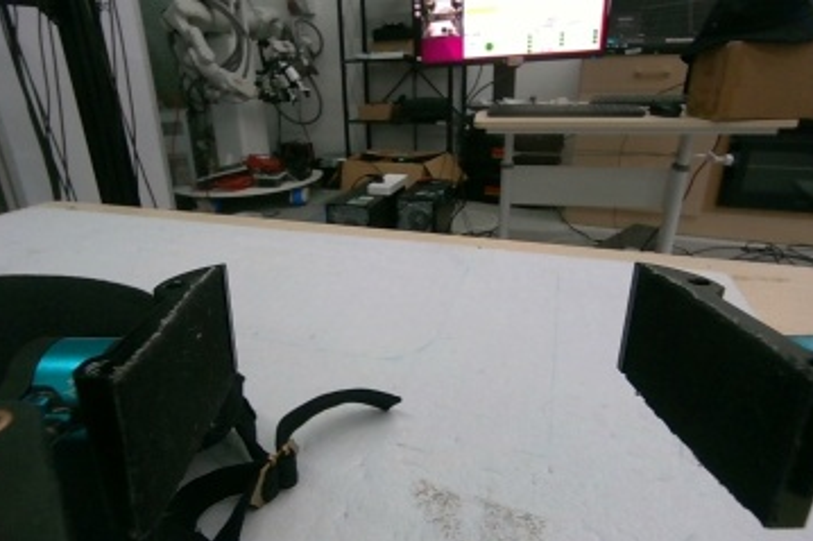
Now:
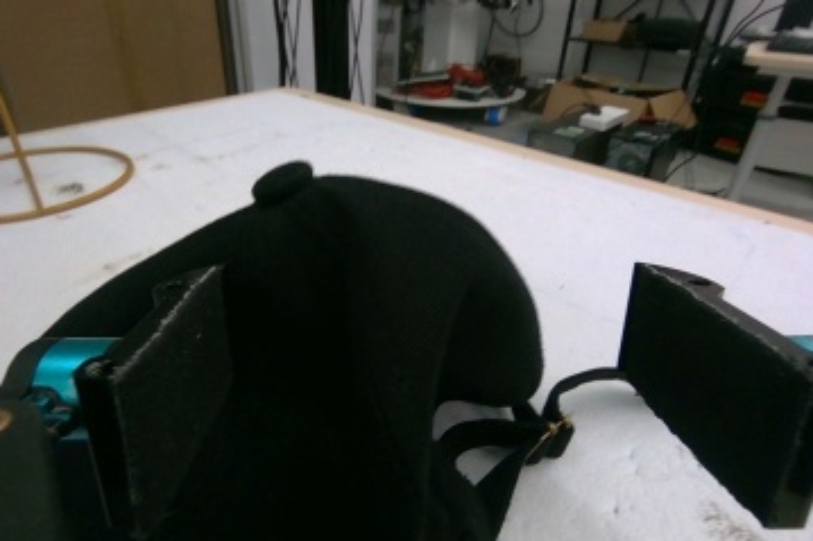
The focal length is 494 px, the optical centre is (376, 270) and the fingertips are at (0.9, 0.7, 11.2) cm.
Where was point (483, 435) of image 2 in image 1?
[218, 487]
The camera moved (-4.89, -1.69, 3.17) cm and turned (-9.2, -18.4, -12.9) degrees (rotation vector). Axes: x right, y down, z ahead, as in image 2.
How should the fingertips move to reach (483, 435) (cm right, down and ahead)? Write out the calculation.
Same point in image 1: (218, 487)
Lens distortion: small
Without the rotation = (218, 487) rotated by (9.2, 18.4, 12.9) degrees = (353, 370)
Shift in x = 353 - 483 = -130 px
Pixels from centre = 353 - 376 = -23 px
Depth = (focal length * move right - pixels from centre * move ahead) / shift = (494 * (-4.89) - (-23) * 3.17) / (-130) = (-2415.66 - (-72.91)) / (-130) = -2342.75 / (-130) = 18.0 cm
Right of the camera = (x - centre x) * depth / focal length = (483 - 376) * 18.0 / 494 = 3.9 cm
Down from the camera = (y - centre y) * depth / focal length = (435 - 270) * 18.0 / 494 = 6.0 cm
From the fingertips = (right, down, depth) - fingertips = (3.9, 6.0, 18.0) - (0.9, 0.7, 11.2) = (3.0, 5.3, 6.8) cm
Is that point where the fingertips would close? no
